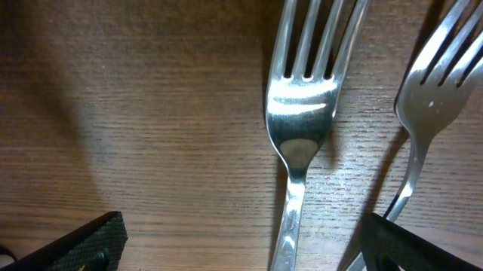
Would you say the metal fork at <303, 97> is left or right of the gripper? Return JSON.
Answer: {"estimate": "right"}
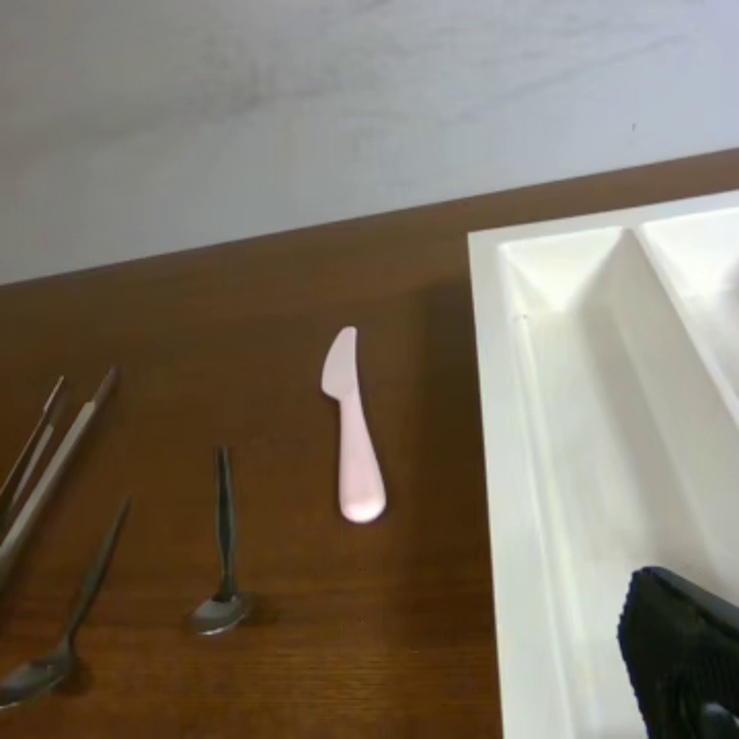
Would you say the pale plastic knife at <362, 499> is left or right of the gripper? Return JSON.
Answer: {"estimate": "right"}
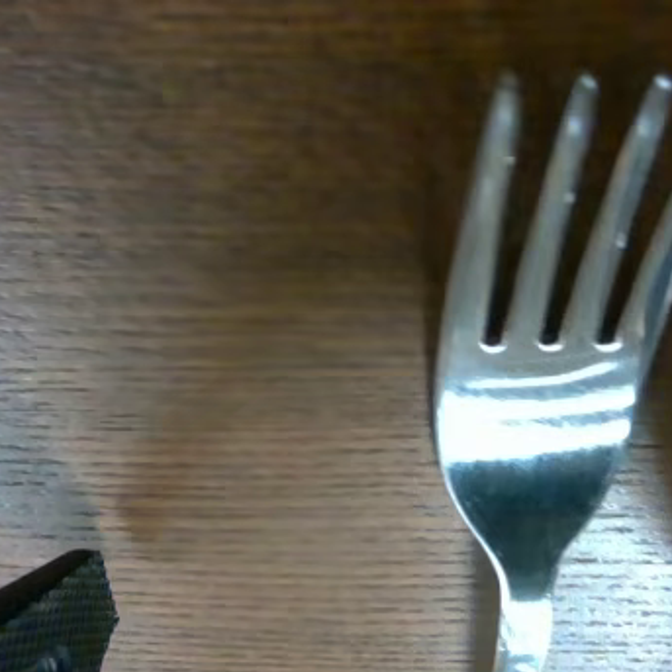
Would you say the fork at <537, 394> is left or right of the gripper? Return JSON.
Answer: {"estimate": "right"}
